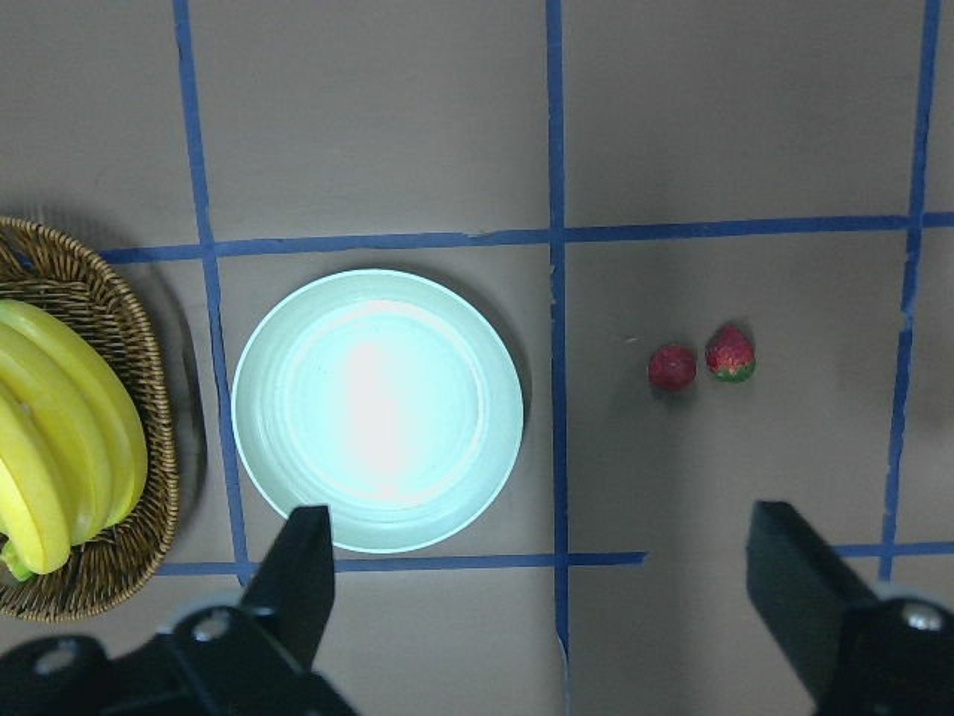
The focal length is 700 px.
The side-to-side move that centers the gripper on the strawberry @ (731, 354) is 14.0 cm right.
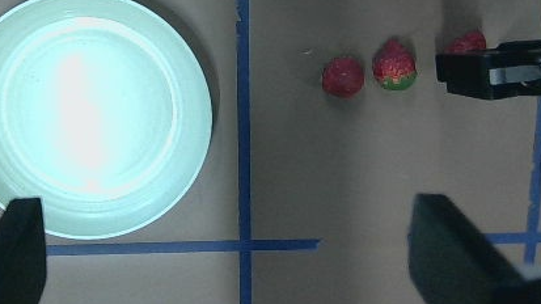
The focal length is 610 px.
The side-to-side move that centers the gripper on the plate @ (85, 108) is 9.5 cm left.
